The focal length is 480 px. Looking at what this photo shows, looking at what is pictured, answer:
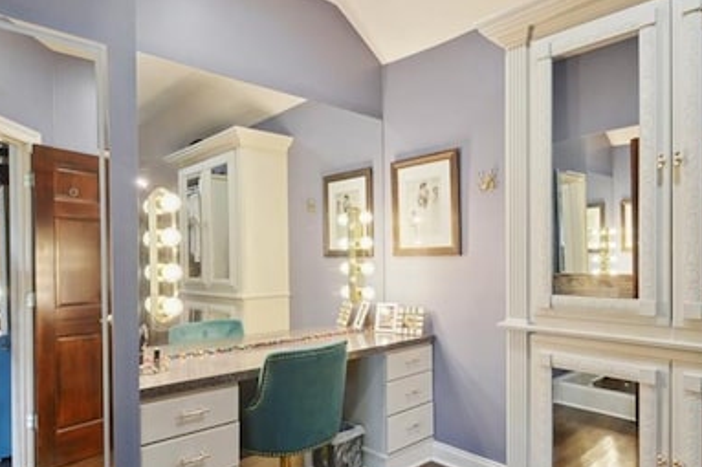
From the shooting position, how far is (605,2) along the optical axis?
1868 mm

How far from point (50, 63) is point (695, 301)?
2.35 metres

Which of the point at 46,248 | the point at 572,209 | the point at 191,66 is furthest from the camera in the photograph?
the point at 191,66

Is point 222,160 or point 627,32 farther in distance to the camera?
point 222,160

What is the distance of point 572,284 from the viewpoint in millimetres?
1947

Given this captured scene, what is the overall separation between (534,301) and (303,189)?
152 cm

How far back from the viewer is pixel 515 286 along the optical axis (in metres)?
2.11

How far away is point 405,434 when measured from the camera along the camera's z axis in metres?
2.80

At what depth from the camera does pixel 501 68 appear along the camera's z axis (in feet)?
8.74

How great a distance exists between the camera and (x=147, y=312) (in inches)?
84.6

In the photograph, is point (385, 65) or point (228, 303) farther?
point (385, 65)

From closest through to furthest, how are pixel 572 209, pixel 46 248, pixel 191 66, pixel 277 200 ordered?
pixel 46 248
pixel 572 209
pixel 191 66
pixel 277 200

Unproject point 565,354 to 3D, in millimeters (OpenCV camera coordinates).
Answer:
(888, 503, 1938)

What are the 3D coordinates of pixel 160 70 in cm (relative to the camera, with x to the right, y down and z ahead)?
(-87, -74, 229)

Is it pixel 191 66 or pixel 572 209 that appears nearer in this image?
pixel 572 209

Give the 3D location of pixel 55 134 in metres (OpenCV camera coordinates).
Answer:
(-1.02, -0.34, 1.71)

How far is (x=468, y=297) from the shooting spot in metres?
2.79

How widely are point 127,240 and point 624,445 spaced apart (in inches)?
81.1

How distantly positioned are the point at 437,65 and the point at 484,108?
0.46 metres

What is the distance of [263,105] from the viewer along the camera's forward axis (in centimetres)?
270

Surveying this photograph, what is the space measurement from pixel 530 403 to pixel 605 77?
1.38 m

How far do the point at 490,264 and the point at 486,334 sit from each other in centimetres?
40

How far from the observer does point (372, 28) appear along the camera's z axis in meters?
3.12
